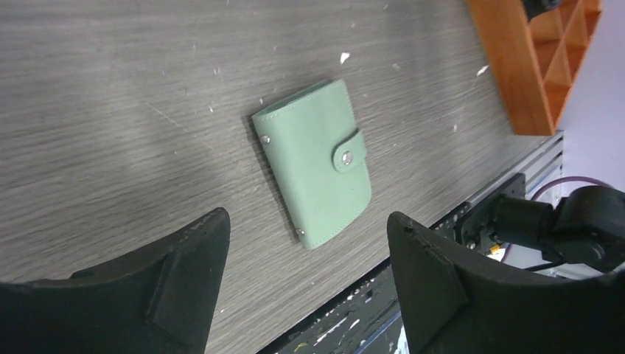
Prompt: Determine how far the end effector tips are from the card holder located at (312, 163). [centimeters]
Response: 7.5cm

